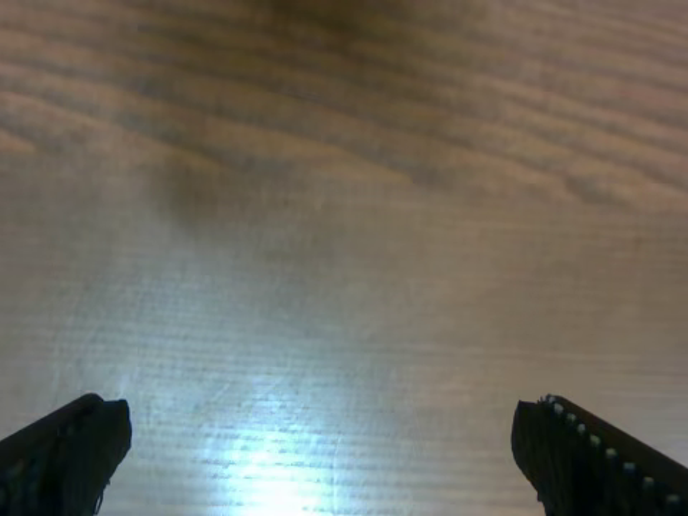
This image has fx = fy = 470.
### How far is the surface at column 672, row 59 from me, looking through this camera? A rough figure will do.
238 mm

### What's the camera depth reading for the surface at column 290, row 297? A rough figure will do.
213 mm

### whats closer to the camera the surface at column 584, row 439 or the surface at column 191, row 212
the surface at column 584, row 439

### What's the camera's distance to the surface at column 172, row 422? A rough figure will do.
209 mm

### Length of the straight line joining the surface at column 145, row 181 and the surface at column 191, row 212? A rough figure will do.
23 mm

### What depth does the camera see the surface at column 455, row 152 at? A rough figure will do.
220 mm

